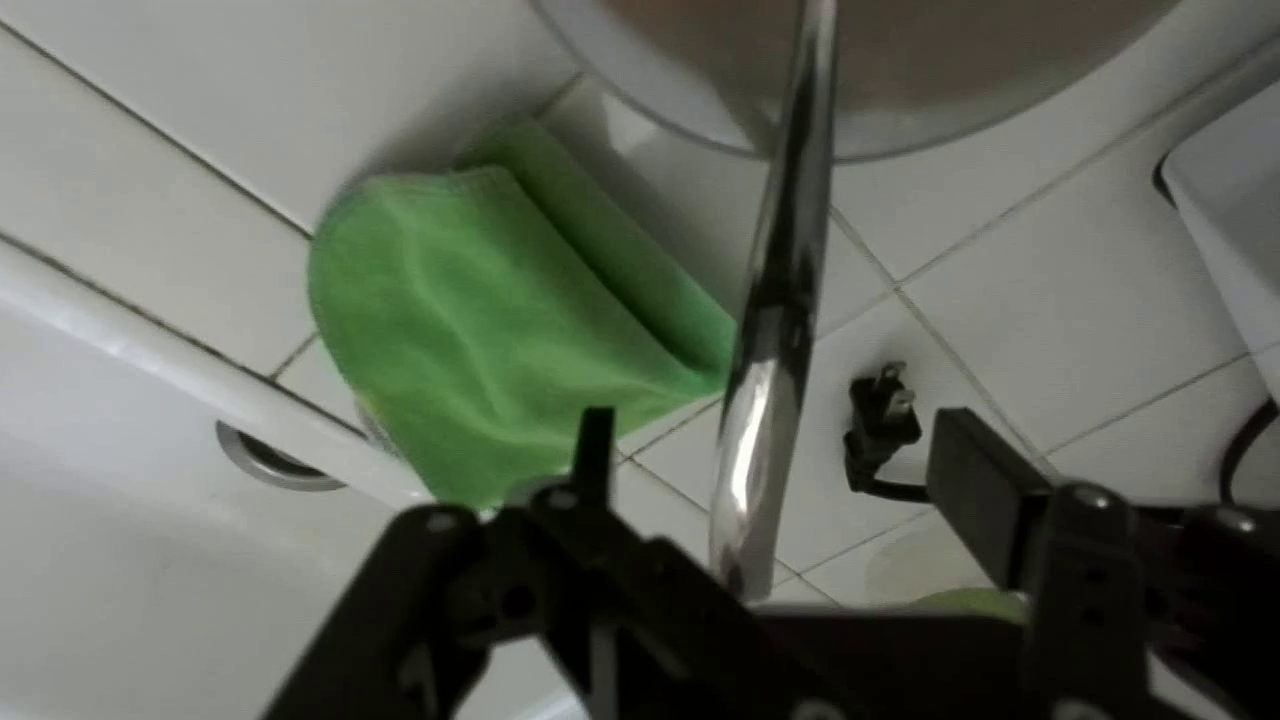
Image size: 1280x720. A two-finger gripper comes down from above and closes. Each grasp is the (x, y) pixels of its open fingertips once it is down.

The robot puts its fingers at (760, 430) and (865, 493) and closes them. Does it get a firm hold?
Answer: No

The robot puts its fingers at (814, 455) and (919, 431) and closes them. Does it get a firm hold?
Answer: Yes

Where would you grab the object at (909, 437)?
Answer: [[814, 388], [919, 457]]

